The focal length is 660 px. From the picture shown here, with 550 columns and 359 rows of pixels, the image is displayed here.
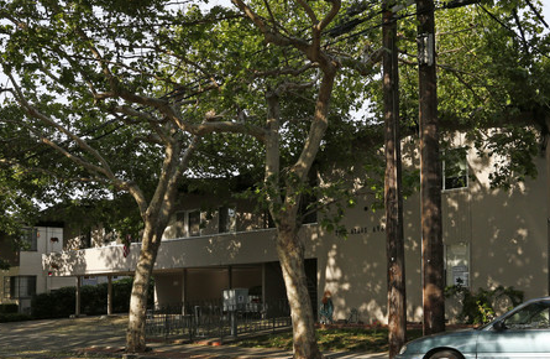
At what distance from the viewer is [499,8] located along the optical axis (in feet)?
36.7

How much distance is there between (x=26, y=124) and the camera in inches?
764

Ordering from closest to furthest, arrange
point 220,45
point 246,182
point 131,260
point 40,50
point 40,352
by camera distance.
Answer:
point 40,50 < point 220,45 < point 40,352 < point 246,182 < point 131,260

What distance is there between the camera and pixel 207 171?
24.0 metres

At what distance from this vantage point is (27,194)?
23.7 metres

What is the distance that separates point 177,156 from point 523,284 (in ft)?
32.9

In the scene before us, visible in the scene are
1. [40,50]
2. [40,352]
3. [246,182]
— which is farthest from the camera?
[246,182]

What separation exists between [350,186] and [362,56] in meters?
7.95

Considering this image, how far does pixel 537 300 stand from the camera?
917cm

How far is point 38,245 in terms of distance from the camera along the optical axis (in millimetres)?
45422

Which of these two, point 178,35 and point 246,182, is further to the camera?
point 246,182

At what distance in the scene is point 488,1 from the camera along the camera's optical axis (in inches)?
418

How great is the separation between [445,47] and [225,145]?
7730 millimetres

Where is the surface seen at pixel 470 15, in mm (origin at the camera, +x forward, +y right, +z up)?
(22427, 6685, 5613)

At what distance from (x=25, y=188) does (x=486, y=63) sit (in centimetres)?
1499

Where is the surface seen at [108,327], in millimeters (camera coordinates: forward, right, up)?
(28070, -6908, -6143)

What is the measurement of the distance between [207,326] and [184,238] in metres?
7.77

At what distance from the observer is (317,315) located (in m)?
23.3

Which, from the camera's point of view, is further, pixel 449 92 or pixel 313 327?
pixel 449 92

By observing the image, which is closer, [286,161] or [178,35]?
[178,35]

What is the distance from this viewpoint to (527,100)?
14.9m

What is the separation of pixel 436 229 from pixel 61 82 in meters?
8.38

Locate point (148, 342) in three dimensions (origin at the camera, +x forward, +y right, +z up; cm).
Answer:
(2091, -391, -506)
